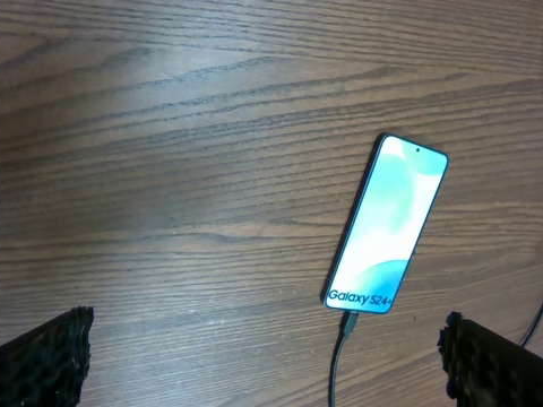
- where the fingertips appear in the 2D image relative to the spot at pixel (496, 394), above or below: above
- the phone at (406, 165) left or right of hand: right
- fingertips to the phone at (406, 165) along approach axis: 0.22 m
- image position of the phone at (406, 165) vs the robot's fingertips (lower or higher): higher
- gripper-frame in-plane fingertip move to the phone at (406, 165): 0.11 m to the right, 0.03 m down
